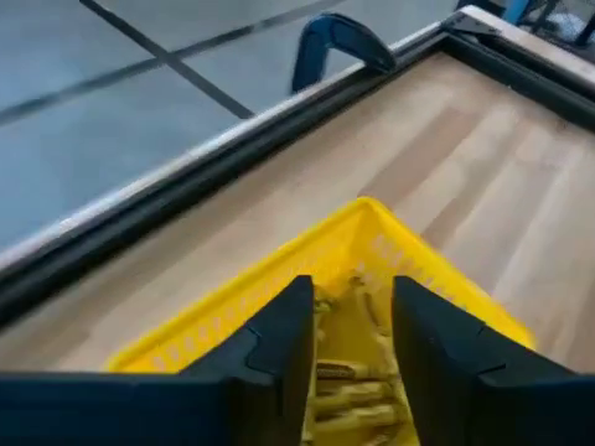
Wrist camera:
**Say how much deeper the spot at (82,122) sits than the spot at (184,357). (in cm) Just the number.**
139.4

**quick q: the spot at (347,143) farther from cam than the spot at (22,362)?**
Yep.

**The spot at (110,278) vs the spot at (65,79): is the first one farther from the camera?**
Nope.

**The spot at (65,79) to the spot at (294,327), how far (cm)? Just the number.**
199.0

